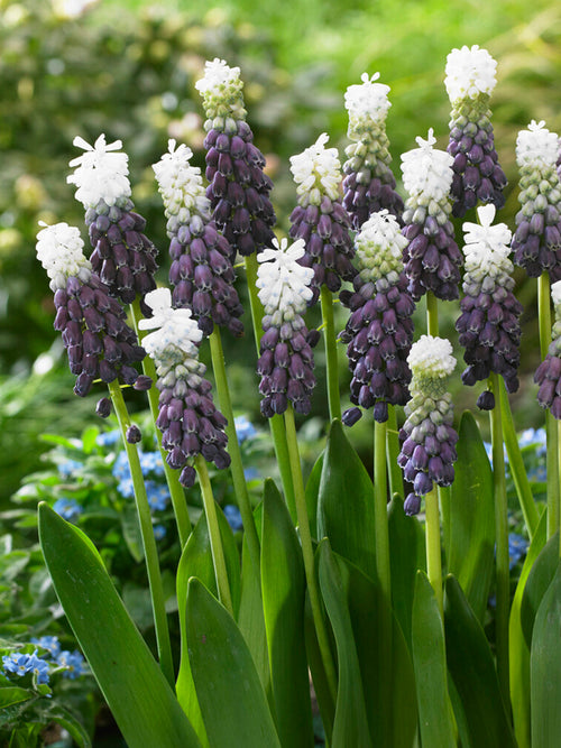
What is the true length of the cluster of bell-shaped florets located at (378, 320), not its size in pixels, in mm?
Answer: 60 millimeters end to end.
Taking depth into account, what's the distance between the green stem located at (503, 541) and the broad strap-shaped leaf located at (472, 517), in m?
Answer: Straight line: 0.019 meters.
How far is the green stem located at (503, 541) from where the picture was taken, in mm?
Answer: Roughly 422 millimeters from the viewpoint.
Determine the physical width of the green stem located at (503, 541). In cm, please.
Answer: Around 0.3 centimeters, I'd say.
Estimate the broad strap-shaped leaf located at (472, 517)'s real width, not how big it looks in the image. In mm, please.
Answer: 14 millimeters, roughly.
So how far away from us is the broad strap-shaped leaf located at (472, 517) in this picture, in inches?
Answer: 17.3 inches.
